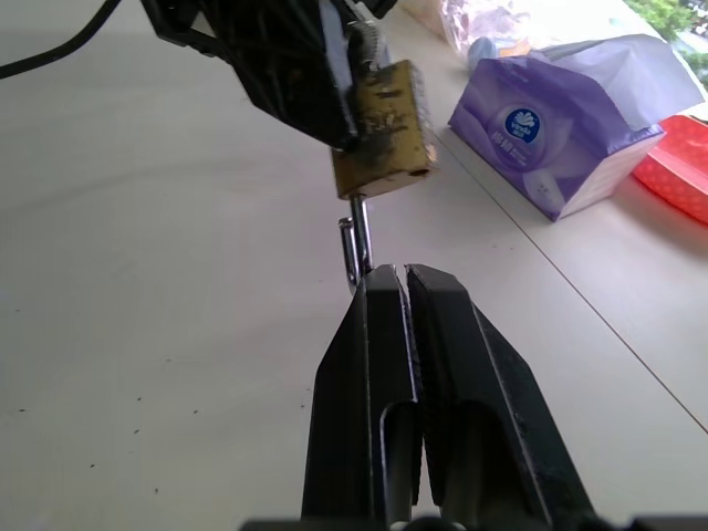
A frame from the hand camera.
When you look at this picture and think about how far things are from the camera, which would you say is nearer, the point at (658, 377) or the padlock at (384, 132)?
[a] the padlock at (384, 132) [b] the point at (658, 377)
[a]
When you look at this picture and think about how far things are from the camera, which would you say is nearer, the point at (524, 104) or the point at (664, 208)?
[a] the point at (524, 104) [b] the point at (664, 208)
[a]
When you look at this picture and think about how far things are from the camera, which would you say is nearer, the point at (669, 107) or the point at (188, 23)?
[a] the point at (188, 23) [b] the point at (669, 107)
[a]
Checking: how far is the point at (278, 58) from my camera right now?
[a] 205 mm [b] 53 mm [c] 104 mm [d] 405 mm
[c]
What's the 3D distance the padlock at (384, 132) to the point at (188, 23)?
[a] 39 mm [b] 67 mm
[b]
Measure the point at (524, 104) to the point at (278, 58), straight line.
[a] 400 mm [b] 255 mm
[b]
Estimate depth: the point at (330, 68).
[a] 101 mm [b] 192 mm
[a]
Give an estimate of the distance between the point at (664, 208) and the point at (658, 377).
[a] 123 mm [b] 314 mm [c] 77 mm [d] 197 mm
[d]
